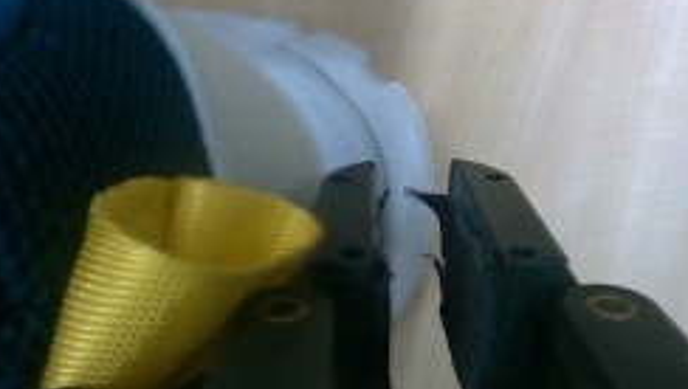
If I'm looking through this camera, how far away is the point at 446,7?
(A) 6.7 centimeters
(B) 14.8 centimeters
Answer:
(B) 14.8 centimeters
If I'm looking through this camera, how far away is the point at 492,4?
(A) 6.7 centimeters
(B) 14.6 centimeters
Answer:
(B) 14.6 centimeters
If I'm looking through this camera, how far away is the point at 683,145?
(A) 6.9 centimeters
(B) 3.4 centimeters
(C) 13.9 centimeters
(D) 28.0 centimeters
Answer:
(C) 13.9 centimeters
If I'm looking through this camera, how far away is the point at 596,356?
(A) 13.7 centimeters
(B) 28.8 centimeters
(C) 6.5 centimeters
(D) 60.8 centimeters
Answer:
(C) 6.5 centimeters
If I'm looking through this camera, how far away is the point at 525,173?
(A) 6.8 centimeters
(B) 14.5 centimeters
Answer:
(B) 14.5 centimeters
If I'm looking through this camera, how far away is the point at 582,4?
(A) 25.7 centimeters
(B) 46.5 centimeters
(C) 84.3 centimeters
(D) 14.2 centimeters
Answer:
(D) 14.2 centimeters
